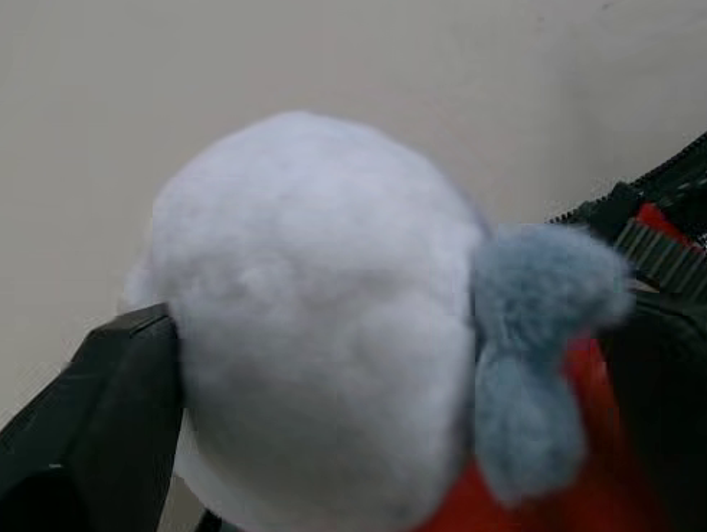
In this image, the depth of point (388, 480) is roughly 0.08 m.
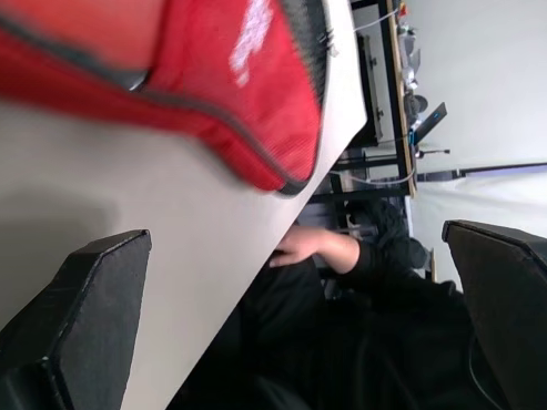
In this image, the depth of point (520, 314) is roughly 0.08 m.
